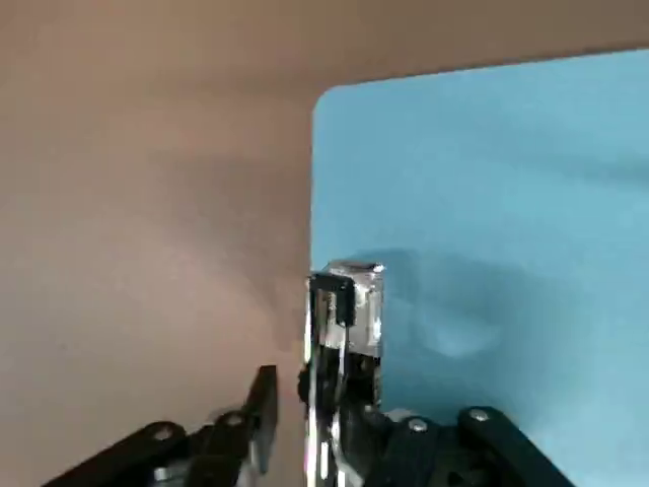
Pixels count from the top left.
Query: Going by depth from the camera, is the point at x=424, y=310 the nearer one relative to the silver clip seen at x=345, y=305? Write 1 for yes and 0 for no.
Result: 0
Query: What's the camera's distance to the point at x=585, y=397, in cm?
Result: Its depth is about 12.6 cm.
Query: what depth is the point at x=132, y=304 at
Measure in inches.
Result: Depth: 8.6 in.
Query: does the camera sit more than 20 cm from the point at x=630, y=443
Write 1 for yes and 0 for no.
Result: 0
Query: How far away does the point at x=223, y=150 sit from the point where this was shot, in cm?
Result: Maybe 17.4 cm.
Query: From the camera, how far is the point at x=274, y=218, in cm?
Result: Estimated at 16.9 cm.
